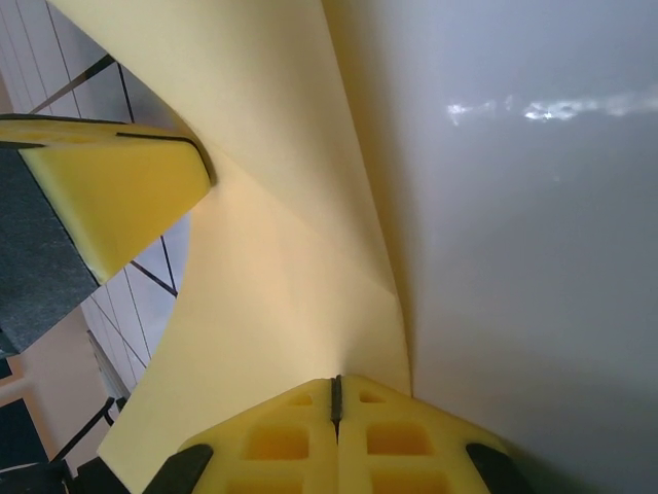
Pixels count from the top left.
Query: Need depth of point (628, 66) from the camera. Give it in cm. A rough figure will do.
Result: Roughly 4 cm.
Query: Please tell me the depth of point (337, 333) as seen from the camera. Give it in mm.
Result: Roughly 89 mm.
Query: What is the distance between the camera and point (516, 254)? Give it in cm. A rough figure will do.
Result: Roughly 5 cm.
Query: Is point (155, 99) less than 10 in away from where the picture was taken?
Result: Yes.
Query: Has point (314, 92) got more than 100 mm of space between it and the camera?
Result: No.
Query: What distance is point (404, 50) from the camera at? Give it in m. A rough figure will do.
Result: Roughly 0.06 m.
